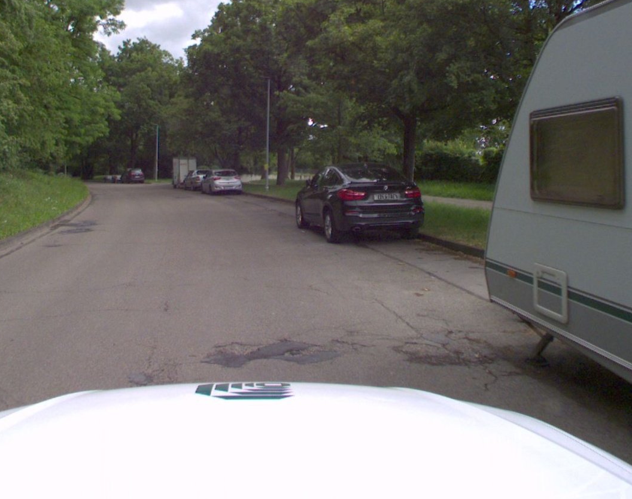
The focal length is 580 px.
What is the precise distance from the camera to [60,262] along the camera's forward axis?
931 cm

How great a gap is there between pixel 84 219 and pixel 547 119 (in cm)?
1675

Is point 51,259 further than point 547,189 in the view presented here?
Yes

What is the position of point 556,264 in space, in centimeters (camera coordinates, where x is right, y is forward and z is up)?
(154, 418, -6)

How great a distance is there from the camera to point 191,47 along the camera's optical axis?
33.8 meters

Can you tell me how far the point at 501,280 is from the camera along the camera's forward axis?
16.3 feet

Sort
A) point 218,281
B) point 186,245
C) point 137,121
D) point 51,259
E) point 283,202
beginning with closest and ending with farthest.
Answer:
point 218,281, point 51,259, point 186,245, point 283,202, point 137,121

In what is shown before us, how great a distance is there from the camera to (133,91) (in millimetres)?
57722

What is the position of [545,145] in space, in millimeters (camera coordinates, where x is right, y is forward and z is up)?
(1582, 4328, 760)

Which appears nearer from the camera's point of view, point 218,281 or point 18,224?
point 218,281

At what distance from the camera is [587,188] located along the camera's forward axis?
3.82 meters

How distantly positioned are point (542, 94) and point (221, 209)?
18.4 metres

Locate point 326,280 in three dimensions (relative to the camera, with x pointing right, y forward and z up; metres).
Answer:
(0.06, 7.94, -0.37)

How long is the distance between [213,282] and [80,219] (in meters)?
12.1

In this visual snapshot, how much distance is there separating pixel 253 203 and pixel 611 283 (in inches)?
861

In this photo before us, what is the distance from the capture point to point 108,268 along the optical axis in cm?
882

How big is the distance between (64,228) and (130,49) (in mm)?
59247

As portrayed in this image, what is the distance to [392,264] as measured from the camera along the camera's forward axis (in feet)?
30.9

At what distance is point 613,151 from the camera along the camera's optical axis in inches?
135

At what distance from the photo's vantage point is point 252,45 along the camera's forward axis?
2845cm

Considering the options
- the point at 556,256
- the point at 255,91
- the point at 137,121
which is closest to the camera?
the point at 556,256

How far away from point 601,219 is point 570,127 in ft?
2.37
